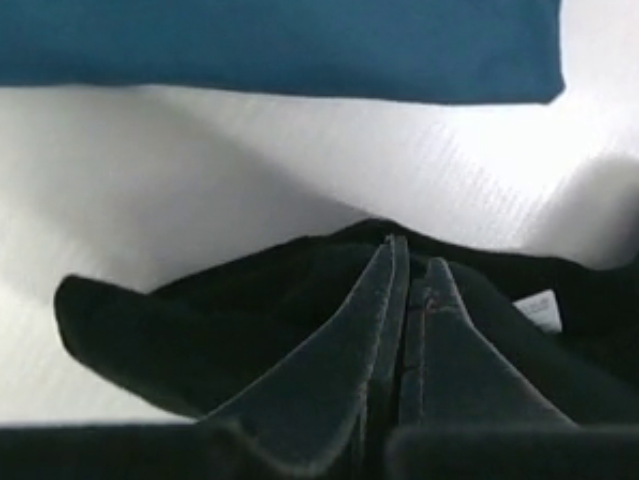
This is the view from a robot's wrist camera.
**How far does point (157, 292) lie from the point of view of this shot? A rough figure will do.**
11 in

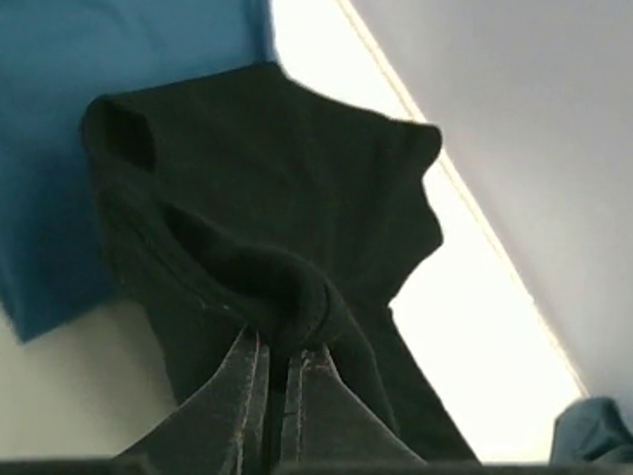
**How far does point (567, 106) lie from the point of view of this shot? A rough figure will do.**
22 in

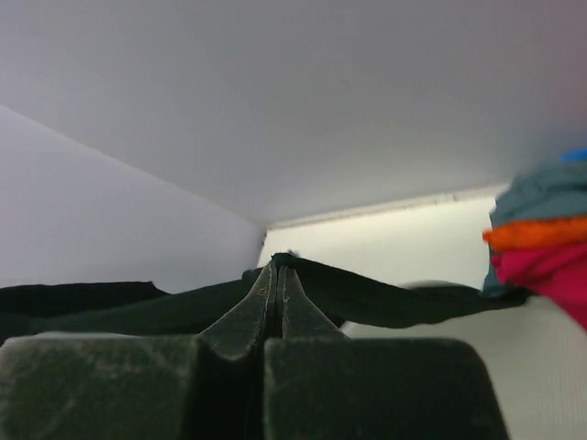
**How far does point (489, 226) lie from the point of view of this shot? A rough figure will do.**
24 in

